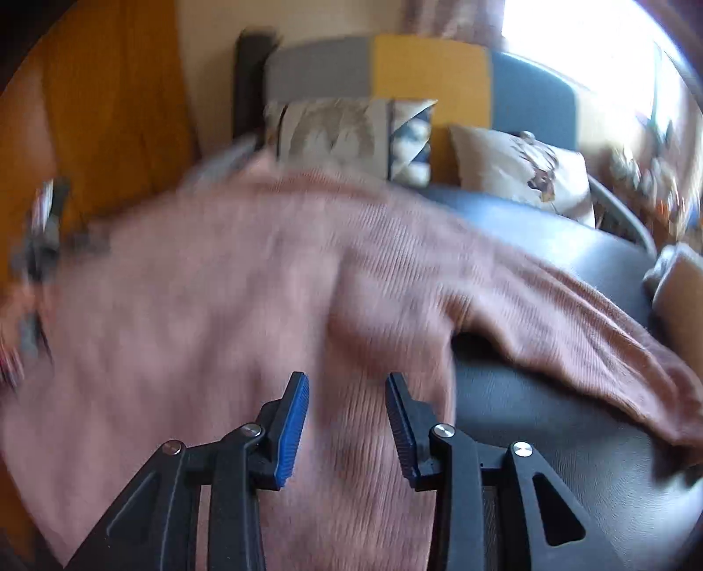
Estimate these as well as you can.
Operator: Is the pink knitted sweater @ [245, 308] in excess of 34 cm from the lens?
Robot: no
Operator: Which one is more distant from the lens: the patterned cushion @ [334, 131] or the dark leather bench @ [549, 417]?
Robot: the patterned cushion
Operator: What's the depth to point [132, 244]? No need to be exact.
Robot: 25 cm
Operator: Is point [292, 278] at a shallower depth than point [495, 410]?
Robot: no
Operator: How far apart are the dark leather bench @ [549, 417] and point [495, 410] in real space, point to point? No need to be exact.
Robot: 4 cm
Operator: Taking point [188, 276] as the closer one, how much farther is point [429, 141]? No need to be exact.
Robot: 49 cm
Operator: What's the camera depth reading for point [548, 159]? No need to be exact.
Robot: 56 cm
